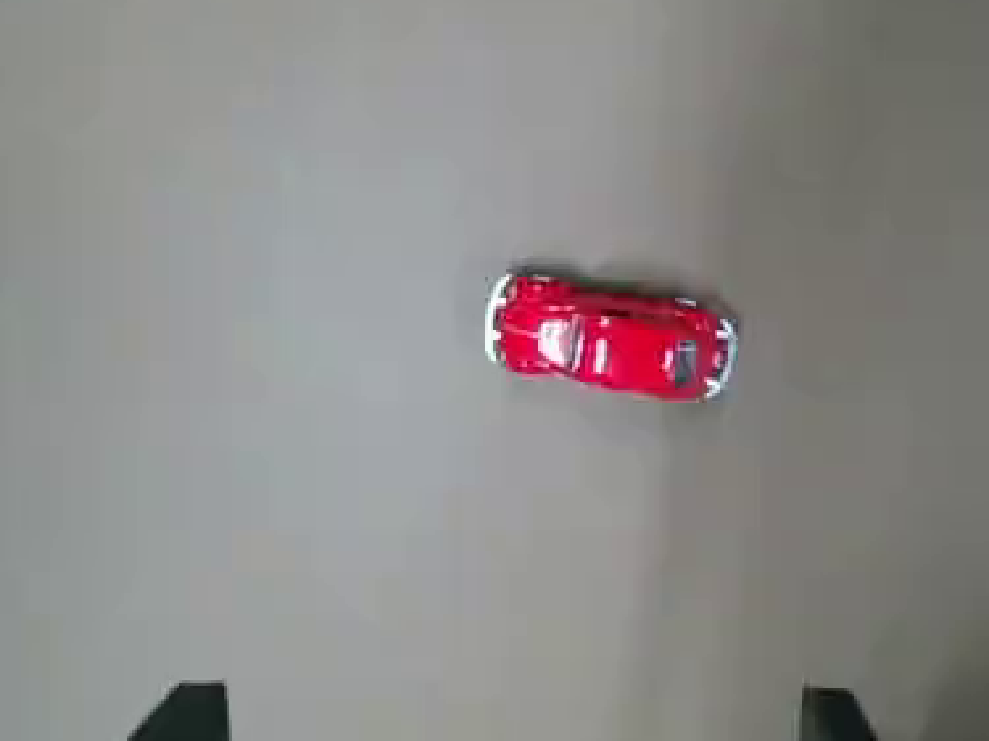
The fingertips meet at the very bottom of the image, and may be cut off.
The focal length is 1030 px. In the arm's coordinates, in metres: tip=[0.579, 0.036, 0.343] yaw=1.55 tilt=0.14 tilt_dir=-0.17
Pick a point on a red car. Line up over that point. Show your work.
Red car: at (650, 346)
Going straight down, the gripper lands at: (581, 305)
Gap right in the picture ≈ 0.031 m
Gap up in the picture ≈ -0.018 m
Picture right, in the arm's axes = (cos(yaw), sin(yaw)) = (cos(1.55), sin(1.55)) = (0.021, 1.000)
Picture up, in the arm's axes = (-sin(yaw), cos(yaw)) = (-1.000, 0.021)
Move = gap right * picture right + gap up * picture up = 0.031 * (0.021, 1.000) + (-0.018) * (-1.000, 0.021) = (0.019, 0.031) m
Target = tip + move = (0.579, 0.036) + (0.019, 0.031) = (0.598, 0.067) m
Length of the move = sqrt(0.019^2 + 0.031^2) = 0.036 m
Lined up before moving (within 0.02 m)? 0.036 >= 0.02, so no
